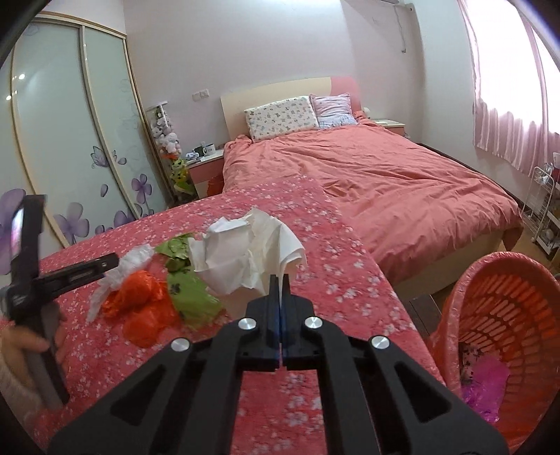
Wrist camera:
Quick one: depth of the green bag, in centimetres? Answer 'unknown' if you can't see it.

20.1 cm

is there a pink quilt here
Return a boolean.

true

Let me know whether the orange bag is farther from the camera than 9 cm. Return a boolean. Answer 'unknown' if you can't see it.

true

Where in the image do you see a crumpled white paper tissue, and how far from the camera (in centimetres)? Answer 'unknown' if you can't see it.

[245, 252], 13.8 cm

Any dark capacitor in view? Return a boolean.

false

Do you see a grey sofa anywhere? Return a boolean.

false

